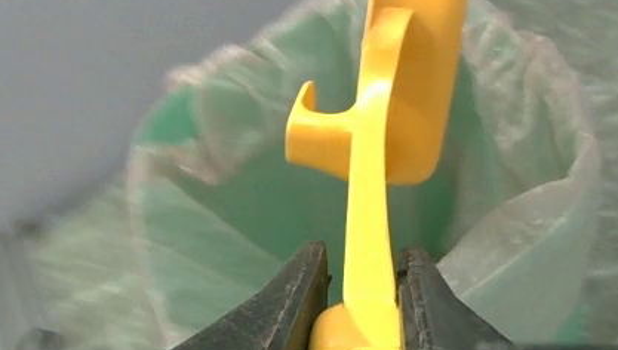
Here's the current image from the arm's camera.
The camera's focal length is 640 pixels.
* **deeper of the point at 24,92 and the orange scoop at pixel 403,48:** point at 24,92
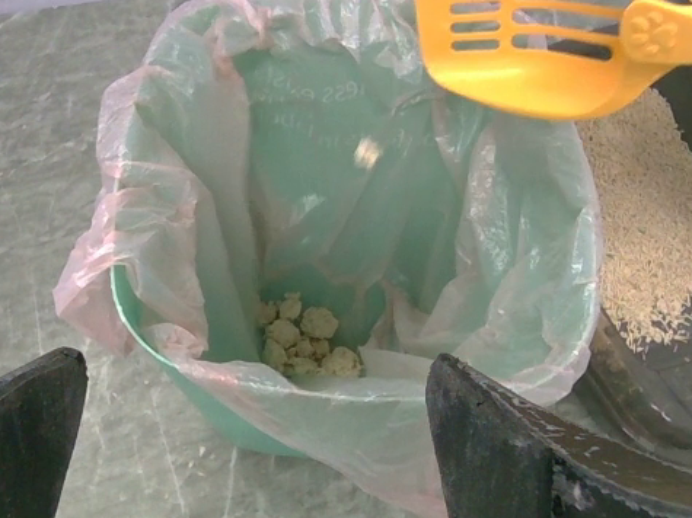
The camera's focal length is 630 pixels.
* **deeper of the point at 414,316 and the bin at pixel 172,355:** point at 414,316
